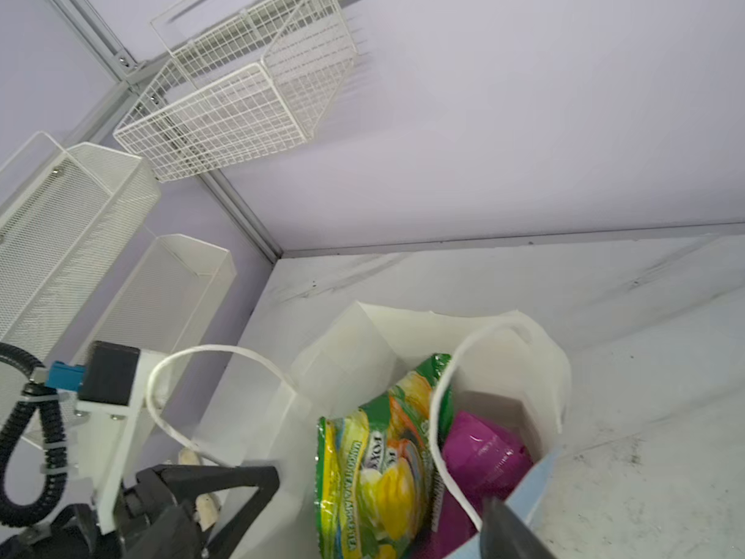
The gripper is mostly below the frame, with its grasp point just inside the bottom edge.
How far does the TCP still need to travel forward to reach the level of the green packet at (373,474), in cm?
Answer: 13.8 centimetres.
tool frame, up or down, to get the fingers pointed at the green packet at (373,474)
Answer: Down.
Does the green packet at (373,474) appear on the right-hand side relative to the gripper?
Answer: Yes.
